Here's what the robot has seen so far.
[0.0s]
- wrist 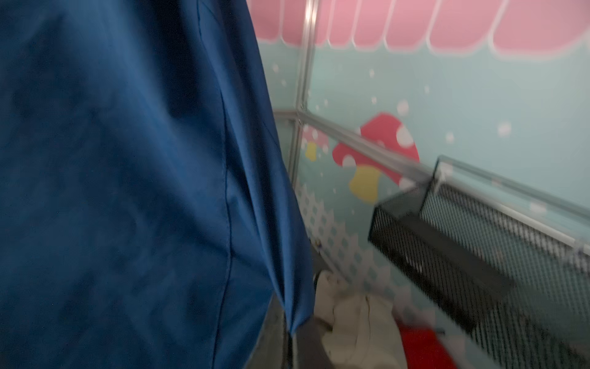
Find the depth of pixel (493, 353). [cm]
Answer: 24.2 cm.
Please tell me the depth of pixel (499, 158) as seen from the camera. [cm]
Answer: 35.0 cm.
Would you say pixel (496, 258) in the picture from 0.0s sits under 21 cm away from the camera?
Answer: No.
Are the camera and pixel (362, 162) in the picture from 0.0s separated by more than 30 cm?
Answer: Yes.
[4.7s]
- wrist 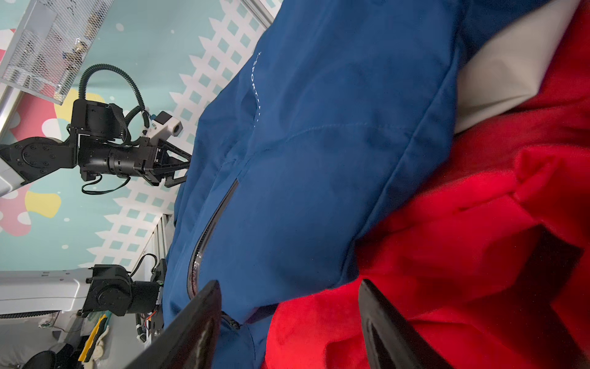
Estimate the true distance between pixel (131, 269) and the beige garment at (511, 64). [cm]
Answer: 102.0 cm.
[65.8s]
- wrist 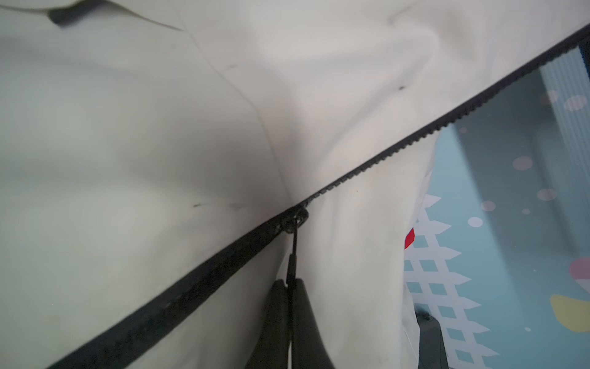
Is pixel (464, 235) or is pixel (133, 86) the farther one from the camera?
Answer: Pixel (464, 235).
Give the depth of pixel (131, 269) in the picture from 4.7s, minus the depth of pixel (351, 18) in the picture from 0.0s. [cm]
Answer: 19.4 cm.
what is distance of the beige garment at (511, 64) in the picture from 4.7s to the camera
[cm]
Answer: 10.6 cm.
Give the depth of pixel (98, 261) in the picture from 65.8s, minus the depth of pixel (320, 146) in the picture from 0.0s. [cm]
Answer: -68.9 cm.
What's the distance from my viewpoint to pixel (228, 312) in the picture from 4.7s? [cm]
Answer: 14.0 cm.
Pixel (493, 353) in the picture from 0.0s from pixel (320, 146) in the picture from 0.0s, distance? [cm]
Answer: 60.5 cm.
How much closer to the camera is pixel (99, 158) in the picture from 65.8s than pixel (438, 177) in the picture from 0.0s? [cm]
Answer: 32.5 cm.
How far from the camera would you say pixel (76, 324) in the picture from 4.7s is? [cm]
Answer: 91.2 cm.
